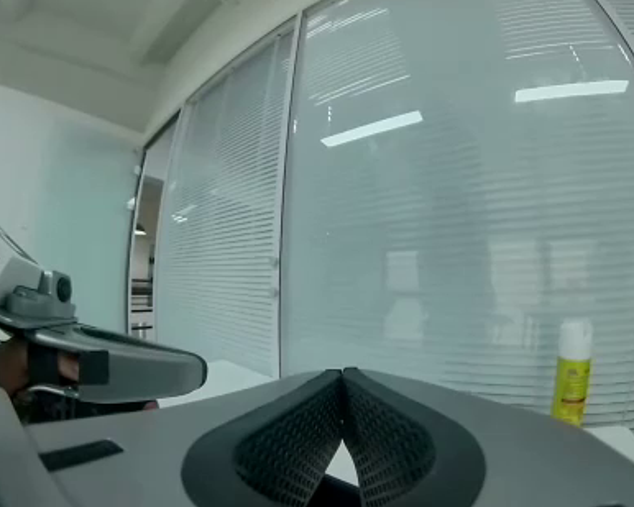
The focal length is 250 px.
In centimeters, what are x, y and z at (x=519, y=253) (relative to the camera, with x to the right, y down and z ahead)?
(40.4, 0.4, 39.9)

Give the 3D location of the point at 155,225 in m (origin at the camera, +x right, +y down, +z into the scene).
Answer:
(-1.438, -0.233, 2.042)

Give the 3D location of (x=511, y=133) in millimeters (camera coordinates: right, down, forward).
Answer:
(425, -268, 412)

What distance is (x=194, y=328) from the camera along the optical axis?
1100mm

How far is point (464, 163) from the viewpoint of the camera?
0.479 meters

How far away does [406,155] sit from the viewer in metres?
0.569

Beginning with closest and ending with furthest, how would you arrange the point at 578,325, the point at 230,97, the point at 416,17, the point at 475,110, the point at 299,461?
the point at 299,461
the point at 578,325
the point at 475,110
the point at 416,17
the point at 230,97

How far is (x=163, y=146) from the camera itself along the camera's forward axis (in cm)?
193.9

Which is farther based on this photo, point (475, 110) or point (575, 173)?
point (475, 110)

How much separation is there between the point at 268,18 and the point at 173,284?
156.8cm

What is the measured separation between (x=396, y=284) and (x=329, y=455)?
1.669 feet

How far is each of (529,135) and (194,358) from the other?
2.197 ft

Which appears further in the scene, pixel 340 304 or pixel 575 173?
pixel 340 304

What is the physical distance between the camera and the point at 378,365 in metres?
0.568

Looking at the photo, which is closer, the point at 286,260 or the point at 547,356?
the point at 547,356

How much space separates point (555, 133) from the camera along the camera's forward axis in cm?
35.0

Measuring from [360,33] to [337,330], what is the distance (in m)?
1.005

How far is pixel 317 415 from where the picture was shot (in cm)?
8.3

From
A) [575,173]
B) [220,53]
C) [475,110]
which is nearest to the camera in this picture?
[575,173]

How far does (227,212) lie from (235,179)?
142mm

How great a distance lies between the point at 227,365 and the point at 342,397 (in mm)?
906

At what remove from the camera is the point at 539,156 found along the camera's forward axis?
0.375 m

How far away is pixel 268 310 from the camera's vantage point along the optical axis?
807 mm
